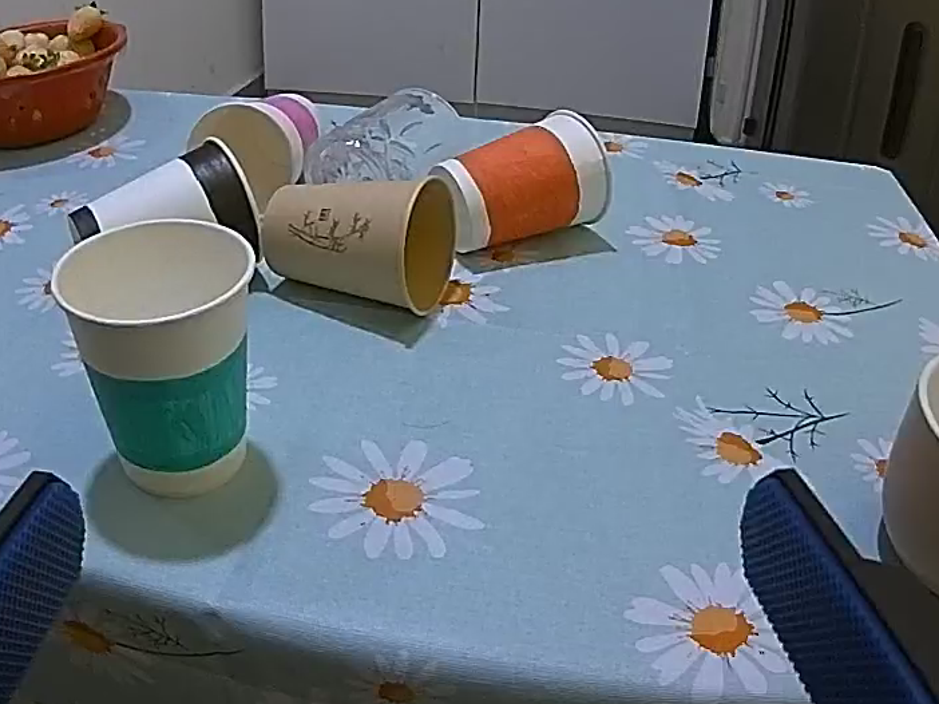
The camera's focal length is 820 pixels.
Q: Is the light blue daisy cloth at (464,639) closer to the camera or farther from it than the grey suitcase at (887,4)?
A: Closer.
Q: To get the teal-banded paper cup onto the light blue daisy cloth at (464,639), is the required image direction down or up?
A: Down.
Q: quick one: does the grey suitcase at (887,4) move right or left to get to the light blue daisy cloth at (464,639)?
A: Left.
Q: relative to the grey suitcase at (887,4), is the teal-banded paper cup left or right in the picture?
A: Left.
Q: Is the grey suitcase at (887,4) farther from the camera or closer to it than the teal-banded paper cup?
A: Farther.
